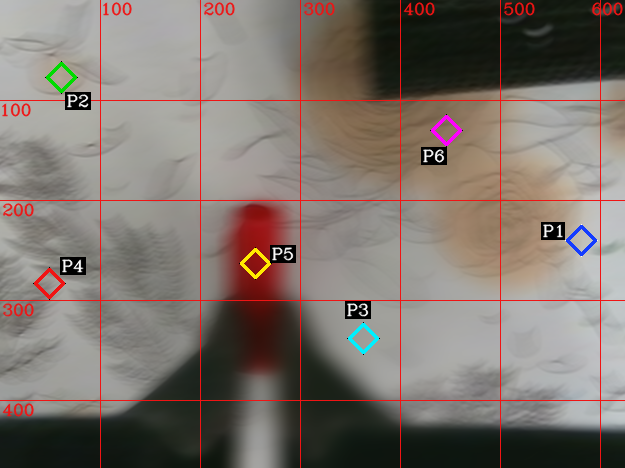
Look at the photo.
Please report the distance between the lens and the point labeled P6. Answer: ~13.5 centimetres
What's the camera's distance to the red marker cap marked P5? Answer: ~13.7 centimetres
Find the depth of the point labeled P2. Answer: ~13.1 centimetres
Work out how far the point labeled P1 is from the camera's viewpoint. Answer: ~14.5 centimetres
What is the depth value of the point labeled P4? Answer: ~15.2 centimetres
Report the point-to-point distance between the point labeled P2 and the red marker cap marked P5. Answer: ~6.1 centimetres
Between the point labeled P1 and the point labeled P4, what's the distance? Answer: ~13.4 centimetres
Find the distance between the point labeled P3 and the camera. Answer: ~15.6 centimetres
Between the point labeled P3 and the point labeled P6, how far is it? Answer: ~5.7 centimetres
